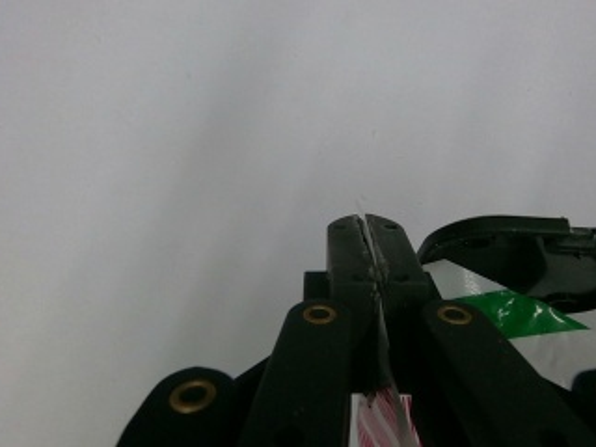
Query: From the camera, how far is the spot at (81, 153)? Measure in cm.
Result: 27.8 cm
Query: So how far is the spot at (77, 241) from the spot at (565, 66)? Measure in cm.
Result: 34.6 cm
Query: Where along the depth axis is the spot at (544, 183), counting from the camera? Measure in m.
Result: 0.251 m
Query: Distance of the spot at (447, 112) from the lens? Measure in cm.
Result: 26.5 cm
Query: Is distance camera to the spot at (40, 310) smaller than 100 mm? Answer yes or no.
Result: No
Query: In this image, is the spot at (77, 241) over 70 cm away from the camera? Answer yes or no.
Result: No
